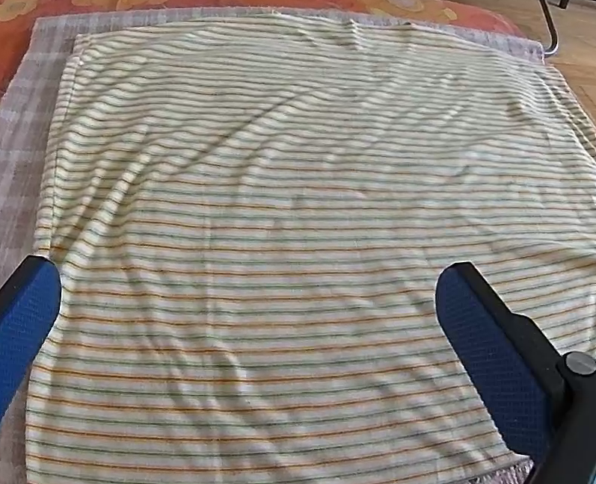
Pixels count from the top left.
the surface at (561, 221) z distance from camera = 38 centimetres.
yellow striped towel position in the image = (303, 228)
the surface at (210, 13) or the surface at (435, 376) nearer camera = The surface at (435, 376).
